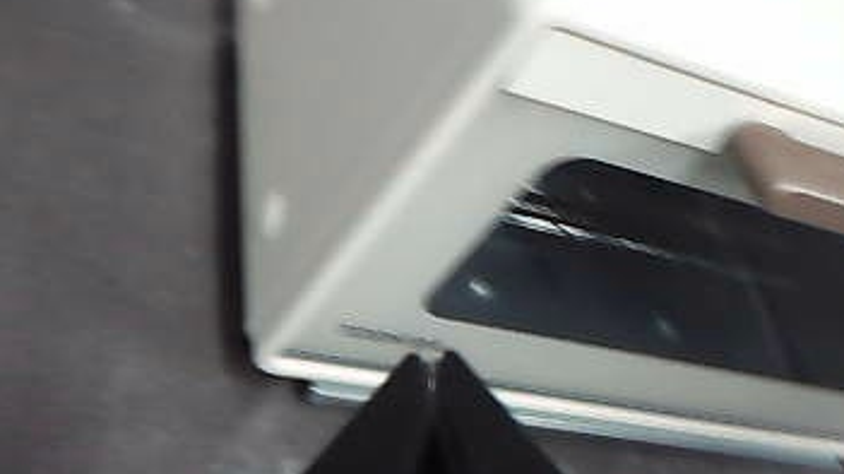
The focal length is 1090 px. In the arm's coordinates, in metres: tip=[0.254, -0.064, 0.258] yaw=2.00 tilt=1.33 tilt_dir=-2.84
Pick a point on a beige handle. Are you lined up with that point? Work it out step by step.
Beige handle: pixel (804, 184)
Going straight down, the gripper lands: below the image
Gap right in the image: about 0.132 m
Gap up in the image: about 0.149 m
Image right, in the arm's axes = (cos(yaw), sin(yaw)) = (cos(2.00), sin(2.00)) = (-0.416, 0.909)
Image up, in the arm's axes = (-sin(yaw), cos(yaw)) = (-0.909, -0.416)
Move = gap right * image right + gap up * image up = 0.132 * (-0.416, 0.909) + 0.149 * (-0.909, -0.416) = (-0.190, 0.058) m
Target = tip + move = (0.254, -0.064) + (-0.190, 0.058) = (0.064, -0.006) m
Distance to move = sqrt((-0.190)^2 + 0.058^2) = 0.199 m
Lined up (within 0.02 m)? 0.199 >= 0.02, so no
